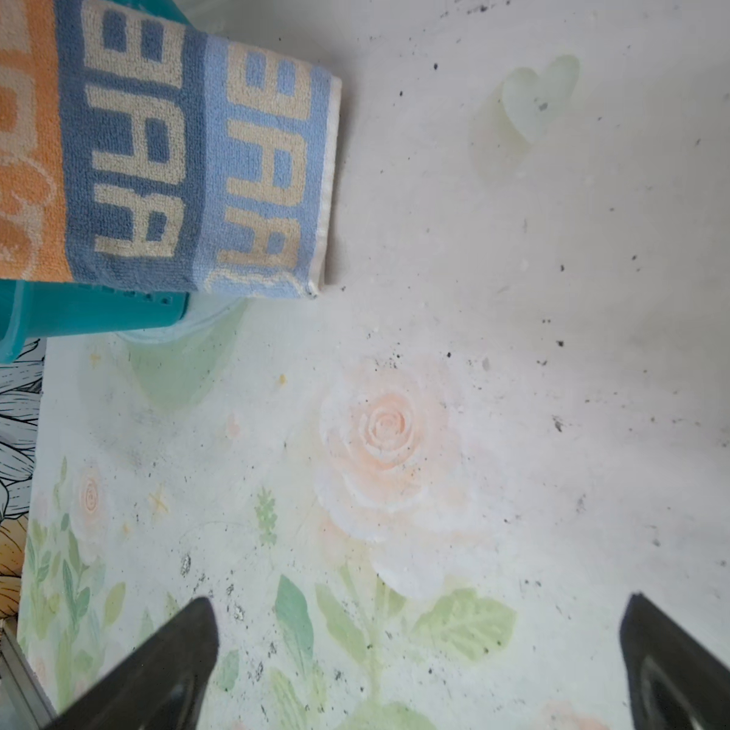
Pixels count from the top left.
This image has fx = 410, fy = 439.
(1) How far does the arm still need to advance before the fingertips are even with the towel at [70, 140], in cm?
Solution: 16.2
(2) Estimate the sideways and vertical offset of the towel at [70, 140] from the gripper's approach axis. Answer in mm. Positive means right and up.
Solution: [-161, 98]
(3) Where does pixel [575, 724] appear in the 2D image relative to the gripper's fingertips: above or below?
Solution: below
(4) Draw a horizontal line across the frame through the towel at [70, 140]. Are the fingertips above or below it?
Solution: below
